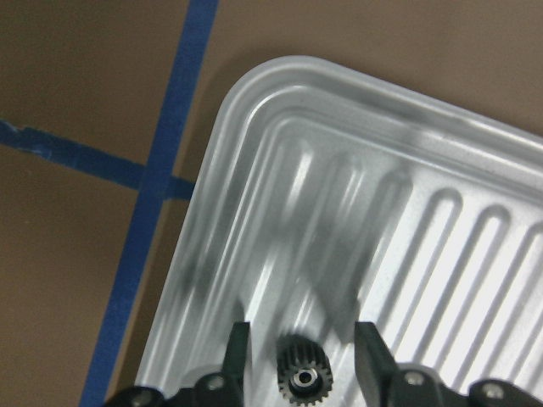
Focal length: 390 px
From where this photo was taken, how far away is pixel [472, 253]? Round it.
0.15 metres
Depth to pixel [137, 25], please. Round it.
0.14 metres
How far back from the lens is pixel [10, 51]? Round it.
0.14 metres
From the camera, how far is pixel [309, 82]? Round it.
0.14 metres
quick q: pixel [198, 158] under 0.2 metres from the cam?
yep
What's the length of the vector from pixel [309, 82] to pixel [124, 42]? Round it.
0.07 metres
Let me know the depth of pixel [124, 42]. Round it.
0.14 metres
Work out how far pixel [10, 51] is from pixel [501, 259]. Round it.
0.20 metres
